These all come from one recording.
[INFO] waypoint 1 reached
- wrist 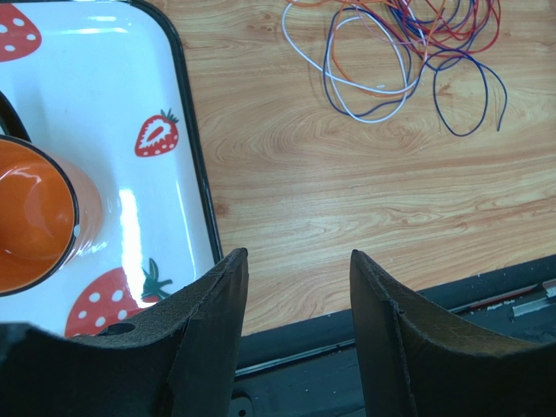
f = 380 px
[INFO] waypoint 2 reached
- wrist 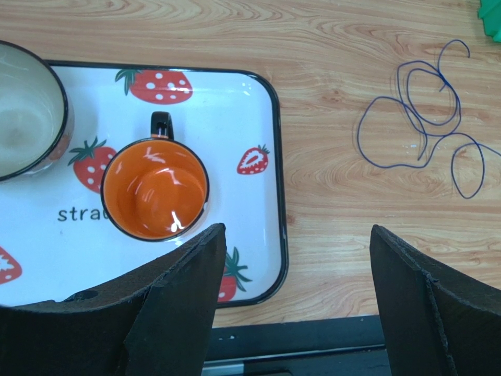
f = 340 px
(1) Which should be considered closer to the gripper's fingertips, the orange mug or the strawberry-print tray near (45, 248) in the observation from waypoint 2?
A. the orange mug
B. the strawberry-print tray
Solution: A
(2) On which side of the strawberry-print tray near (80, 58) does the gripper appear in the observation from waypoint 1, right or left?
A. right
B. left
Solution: A
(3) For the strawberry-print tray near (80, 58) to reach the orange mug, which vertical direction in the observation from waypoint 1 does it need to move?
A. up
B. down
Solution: B
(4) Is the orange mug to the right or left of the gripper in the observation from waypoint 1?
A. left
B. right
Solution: A
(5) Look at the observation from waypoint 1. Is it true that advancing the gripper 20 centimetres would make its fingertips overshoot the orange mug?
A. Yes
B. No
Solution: A
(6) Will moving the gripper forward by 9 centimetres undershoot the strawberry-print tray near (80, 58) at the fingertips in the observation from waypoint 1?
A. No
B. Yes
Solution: B
